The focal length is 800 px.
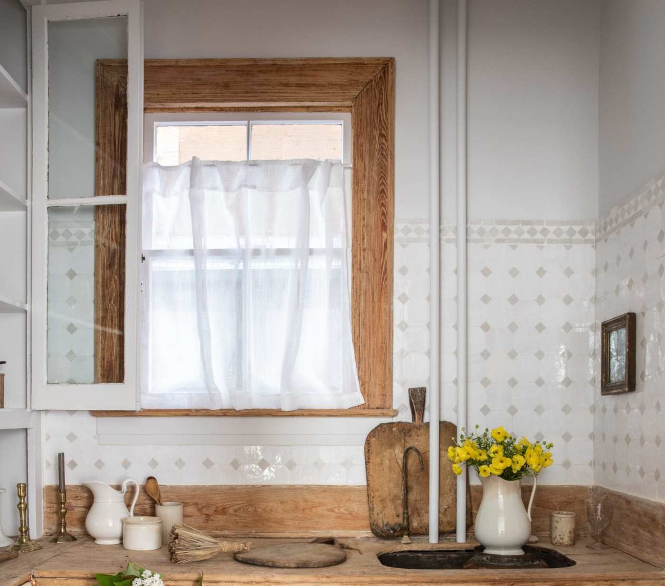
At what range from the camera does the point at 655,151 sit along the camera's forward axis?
96.7 inches

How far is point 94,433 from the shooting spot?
2.98m

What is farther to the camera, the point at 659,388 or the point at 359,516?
the point at 359,516

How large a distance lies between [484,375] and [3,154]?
195cm

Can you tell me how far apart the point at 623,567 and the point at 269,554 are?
3.53 ft

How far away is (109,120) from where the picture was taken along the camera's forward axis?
2963 mm

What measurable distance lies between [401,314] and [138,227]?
1010 millimetres

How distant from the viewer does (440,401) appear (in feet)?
9.78

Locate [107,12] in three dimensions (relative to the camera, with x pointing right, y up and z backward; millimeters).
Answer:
(-796, 995, -2820)

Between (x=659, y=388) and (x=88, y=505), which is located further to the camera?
(x=88, y=505)

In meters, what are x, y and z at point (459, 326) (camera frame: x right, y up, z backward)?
(0.46, -0.12, -2.89)

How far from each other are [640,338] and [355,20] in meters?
1.59

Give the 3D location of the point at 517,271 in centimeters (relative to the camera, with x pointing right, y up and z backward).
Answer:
(70, 8, -301)

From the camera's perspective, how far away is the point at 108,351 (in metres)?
2.78

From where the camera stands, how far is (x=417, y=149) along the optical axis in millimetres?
3033

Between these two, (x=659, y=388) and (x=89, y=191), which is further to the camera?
(x=89, y=191)

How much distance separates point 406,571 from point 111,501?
109 centimetres

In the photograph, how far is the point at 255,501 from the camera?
9.62ft

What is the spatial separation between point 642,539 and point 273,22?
7.38ft

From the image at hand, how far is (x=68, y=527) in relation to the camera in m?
2.97

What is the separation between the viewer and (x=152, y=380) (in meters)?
2.99
